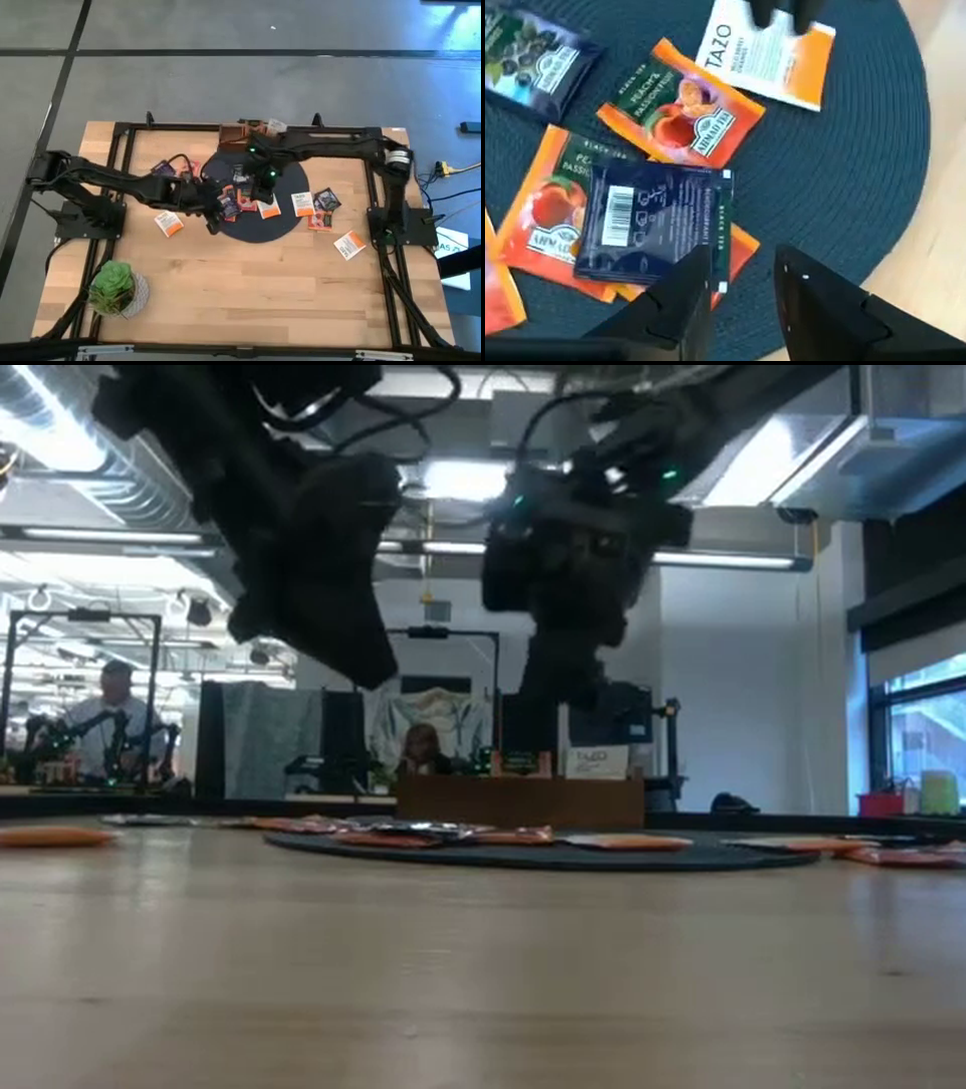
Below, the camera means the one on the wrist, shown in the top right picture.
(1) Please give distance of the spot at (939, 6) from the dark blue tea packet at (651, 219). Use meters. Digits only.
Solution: 0.285
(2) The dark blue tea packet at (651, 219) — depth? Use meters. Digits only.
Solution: 0.199
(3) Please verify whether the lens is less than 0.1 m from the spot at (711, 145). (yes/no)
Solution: no
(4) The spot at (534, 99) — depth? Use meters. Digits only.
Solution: 0.211
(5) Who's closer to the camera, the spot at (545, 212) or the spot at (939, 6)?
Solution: spot at (545, 212)
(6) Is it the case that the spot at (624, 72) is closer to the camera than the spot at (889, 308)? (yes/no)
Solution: no
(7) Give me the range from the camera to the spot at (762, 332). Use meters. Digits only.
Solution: 0.200
